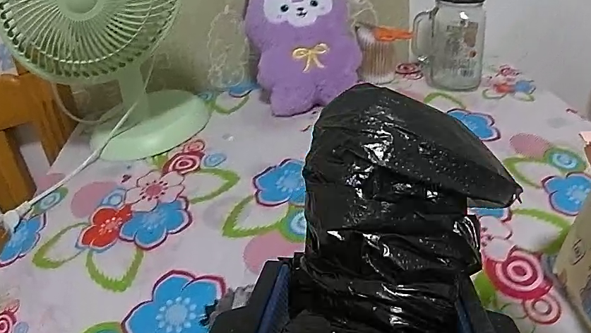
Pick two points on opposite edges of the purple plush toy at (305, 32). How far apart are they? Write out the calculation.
Physical size ≈ 12.6 cm
Edge pixels: (255, 48), (346, 19)
Apparent size = √((346 − 255)² + (48 − 19)²) = 96 px
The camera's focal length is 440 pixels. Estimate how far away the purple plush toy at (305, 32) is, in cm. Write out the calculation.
Depth = focal length × physical size / apparent size = 440 × 12.6 / 96 = 57.8 cm
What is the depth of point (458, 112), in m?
0.543
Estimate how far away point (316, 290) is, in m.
0.098
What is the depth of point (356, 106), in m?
0.109
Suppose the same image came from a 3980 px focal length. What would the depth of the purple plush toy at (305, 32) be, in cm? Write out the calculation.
Depth = focal length × physical size / apparent size = 3980 × 12.6 / 96 = 522.4 cm
